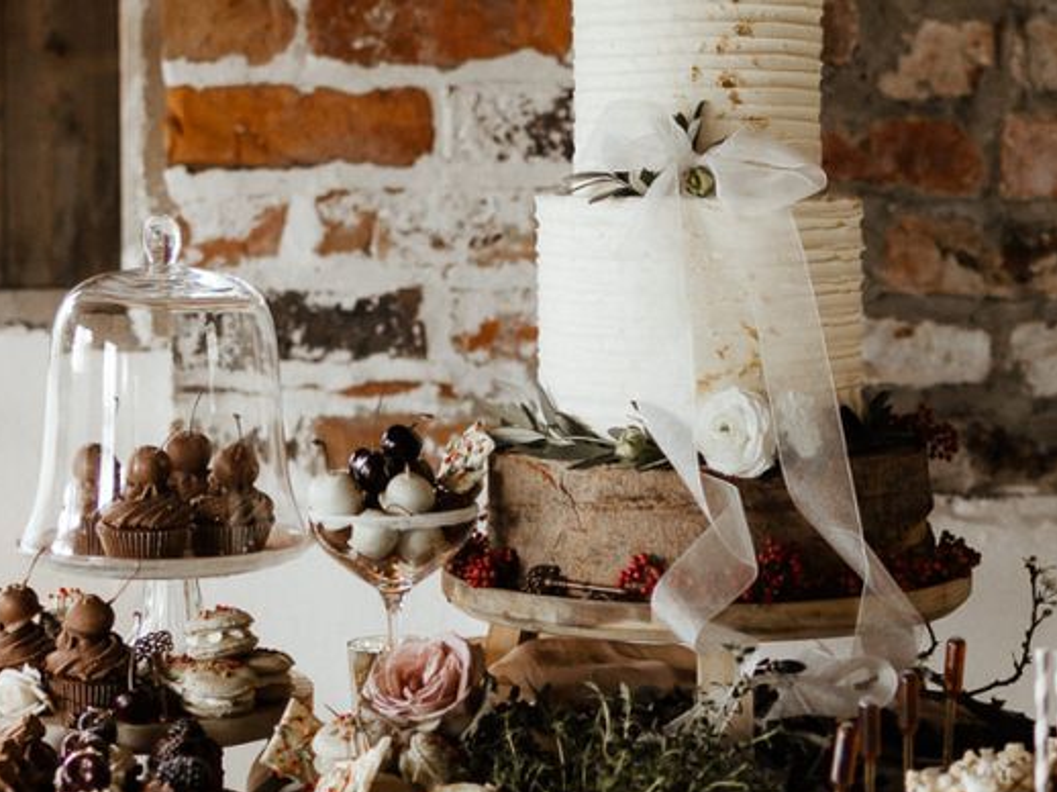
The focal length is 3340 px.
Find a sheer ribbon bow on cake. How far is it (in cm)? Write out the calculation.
Location: (794, 370)
Endpoints: (672, 117), (835, 709)
Apparent size = √((835 - 672)² + (709 - 117)²) = 614 px
Physical size ≈ 42.5 cm
Depth = focal length · physical size / apparent size = 3340 · 42.5 / 614 = 231.2 cm
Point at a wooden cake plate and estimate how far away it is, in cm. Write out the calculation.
Location: (656, 633)
Endpoints: (447, 597), (958, 609)
Apparent size = √((958 - 447)² + (609 - 597)²) = 511 px
Physical size ≈ 35.3 cm
Depth = focal length · physical size / apparent size = 3340 · 35.3 / 511 = 230.7 cm
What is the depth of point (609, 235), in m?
2.33
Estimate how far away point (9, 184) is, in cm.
334.4
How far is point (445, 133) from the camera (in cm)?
318.6
